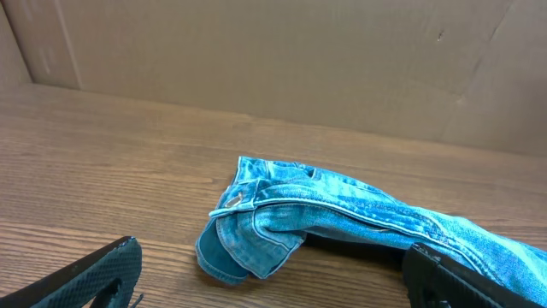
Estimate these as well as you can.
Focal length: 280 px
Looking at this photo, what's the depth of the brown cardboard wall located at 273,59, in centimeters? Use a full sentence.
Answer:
The distance from the camera to the brown cardboard wall located at 273,59 is 54.8 centimeters.
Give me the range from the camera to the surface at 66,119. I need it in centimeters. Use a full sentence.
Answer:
The camera is separated from the surface at 66,119 by 49.3 centimeters.
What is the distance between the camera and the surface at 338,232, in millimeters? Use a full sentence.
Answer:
Seen from the camera, the surface at 338,232 lies at a depth of 244 millimeters.
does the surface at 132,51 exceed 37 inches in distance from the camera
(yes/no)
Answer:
No.
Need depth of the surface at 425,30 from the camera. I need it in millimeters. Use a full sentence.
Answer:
The distance between the lens and the surface at 425,30 is 509 millimeters.
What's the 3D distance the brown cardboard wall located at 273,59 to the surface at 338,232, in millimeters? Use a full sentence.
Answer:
The real-world distance between the brown cardboard wall located at 273,59 and the surface at 338,232 is approximately 401 millimeters.
